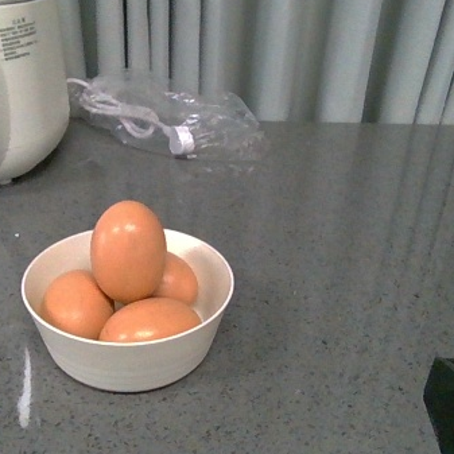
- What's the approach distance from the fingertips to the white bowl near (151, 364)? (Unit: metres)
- 0.128 metres
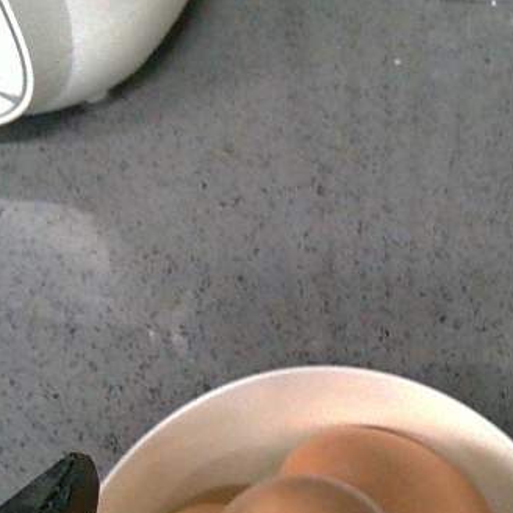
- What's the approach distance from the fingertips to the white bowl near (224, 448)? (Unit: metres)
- 0.047 metres
